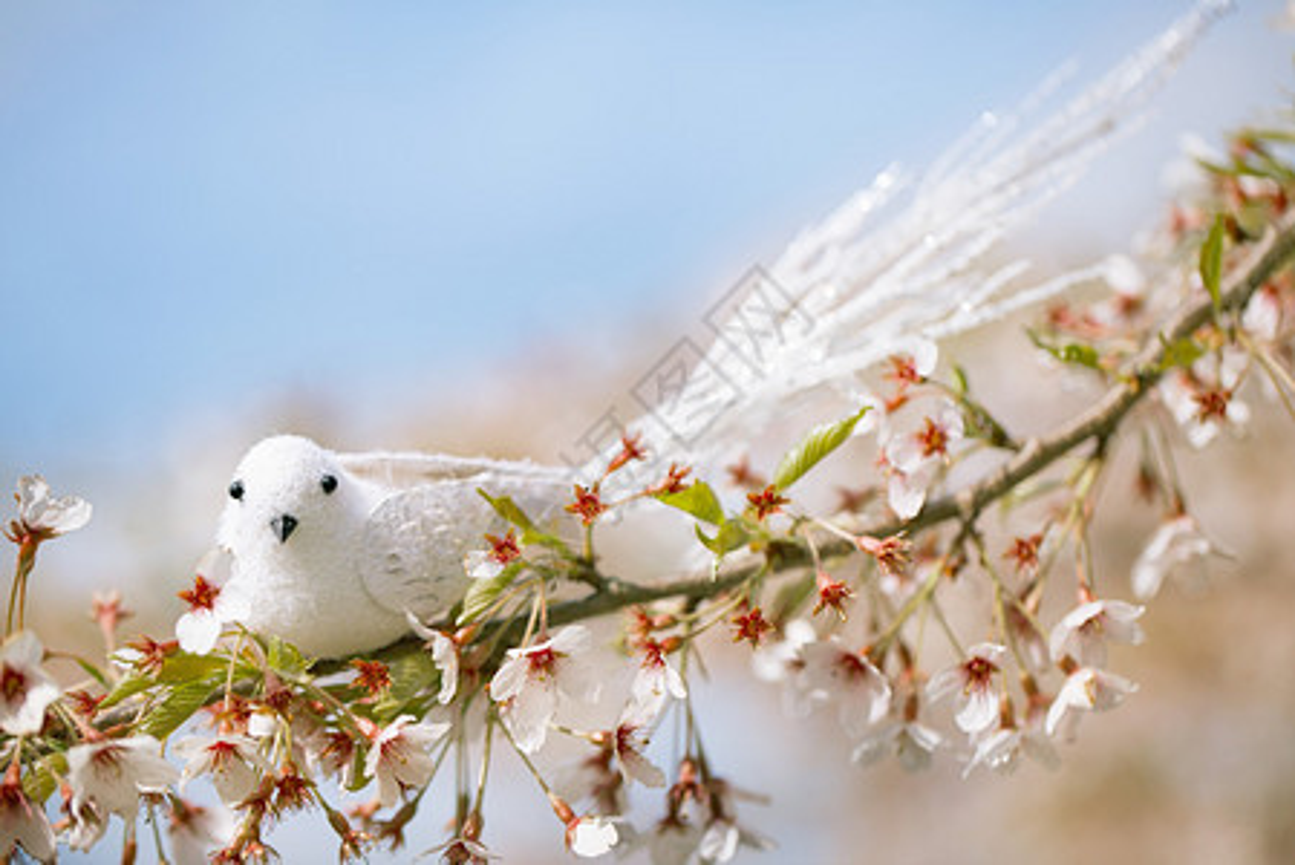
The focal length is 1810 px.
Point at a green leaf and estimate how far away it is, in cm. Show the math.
Location: (814, 451)
Edges: (774, 482), (866, 407)
Size in pixels = sqrt((866 - 774)^2 + (482 - 407)^2) = 119 px
Actual size ≈ 3.1 cm
Distance from the camera = focal length * actual size / size in pixels = 1810 * 3.1 / 119 = 47.2 cm
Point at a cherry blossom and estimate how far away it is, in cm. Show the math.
Location: (543, 684)
Edges: (509, 730), (586, 630)
Size in pixels = sqrt((586 - 509)^2 + (730 - 630)^2) = 126 px
Actual size ≈ 3.1 cm
Distance from the camera = focal length * actual size / size in pixels = 1810 * 3.1 / 126 = 44.5 cm
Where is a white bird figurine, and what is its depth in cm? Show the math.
Location: (359, 537)
Edges: (232, 566), (569, 488)
Size in pixels = sqrt((569 - 232)^2 + (566 - 488)^2) = 346 px
Actual size ≈ 8.6 cm
Distance from the camera = focal length * actual size / size in pixels = 1810 * 8.6 / 346 = 45.0 cm
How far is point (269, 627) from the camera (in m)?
0.444
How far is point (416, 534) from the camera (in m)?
0.455
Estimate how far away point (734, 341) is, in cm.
53.9
